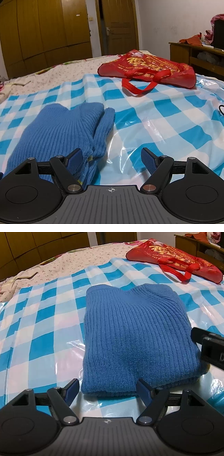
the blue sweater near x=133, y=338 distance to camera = 6.3 inches
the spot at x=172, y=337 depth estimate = 6.2 inches
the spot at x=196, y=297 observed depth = 10.3 inches
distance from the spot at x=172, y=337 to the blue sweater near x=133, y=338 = 2.1 inches
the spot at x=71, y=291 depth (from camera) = 13.8 inches
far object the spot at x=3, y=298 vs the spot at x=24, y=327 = the spot at x=3, y=298
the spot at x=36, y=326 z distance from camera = 10.5 inches
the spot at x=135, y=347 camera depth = 6.1 inches
